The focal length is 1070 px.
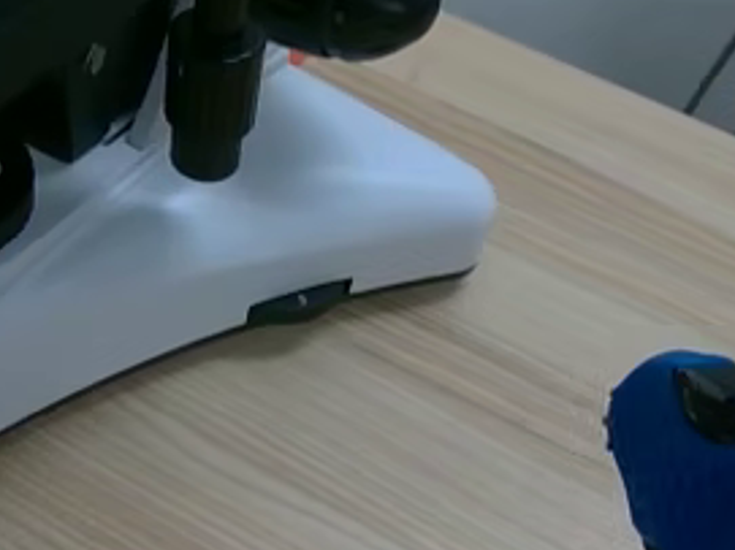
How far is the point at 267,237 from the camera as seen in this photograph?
0.366m

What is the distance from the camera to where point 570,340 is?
42.7 centimetres

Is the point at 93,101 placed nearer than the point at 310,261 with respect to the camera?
Yes

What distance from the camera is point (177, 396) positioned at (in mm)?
367

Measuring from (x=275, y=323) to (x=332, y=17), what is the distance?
123 mm

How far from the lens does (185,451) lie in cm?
35.2

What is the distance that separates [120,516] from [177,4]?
15.8 centimetres

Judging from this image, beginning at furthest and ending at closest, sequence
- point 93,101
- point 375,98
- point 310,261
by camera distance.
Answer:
point 375,98 > point 310,261 > point 93,101

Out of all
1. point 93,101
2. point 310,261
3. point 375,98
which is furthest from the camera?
point 375,98

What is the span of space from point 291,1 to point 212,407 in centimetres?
14.2

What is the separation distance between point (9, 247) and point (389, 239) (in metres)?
0.146

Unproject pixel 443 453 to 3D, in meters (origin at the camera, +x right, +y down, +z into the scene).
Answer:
(0.026, 0.063, 0.374)

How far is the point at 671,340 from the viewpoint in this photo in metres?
0.438

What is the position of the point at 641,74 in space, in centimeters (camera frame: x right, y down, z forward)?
(37.0, -27.1, 150.7)

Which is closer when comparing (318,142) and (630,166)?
(318,142)

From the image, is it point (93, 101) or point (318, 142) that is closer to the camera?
point (93, 101)

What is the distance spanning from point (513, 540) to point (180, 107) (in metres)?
0.178

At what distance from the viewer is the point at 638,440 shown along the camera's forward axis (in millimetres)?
115

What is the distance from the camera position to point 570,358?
1.376 feet

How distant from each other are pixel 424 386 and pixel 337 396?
0.111ft

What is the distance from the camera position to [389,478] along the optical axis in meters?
0.362

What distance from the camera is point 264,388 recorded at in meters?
0.377

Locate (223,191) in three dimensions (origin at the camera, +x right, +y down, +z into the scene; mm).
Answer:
(-50, -28, 364)
